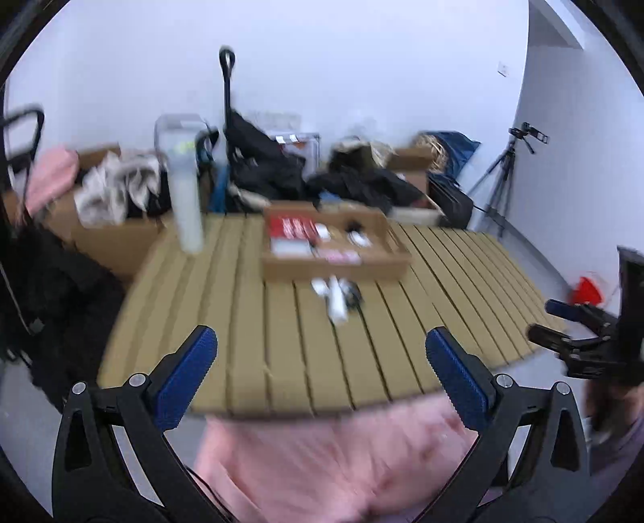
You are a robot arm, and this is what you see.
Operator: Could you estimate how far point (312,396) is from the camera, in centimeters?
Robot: 31.5
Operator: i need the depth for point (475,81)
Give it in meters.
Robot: 0.916
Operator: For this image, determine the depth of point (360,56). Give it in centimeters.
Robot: 84.1
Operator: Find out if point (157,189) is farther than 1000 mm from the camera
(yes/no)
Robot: no
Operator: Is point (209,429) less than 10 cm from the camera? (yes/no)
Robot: no
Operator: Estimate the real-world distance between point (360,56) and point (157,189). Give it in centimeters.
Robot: 99.9
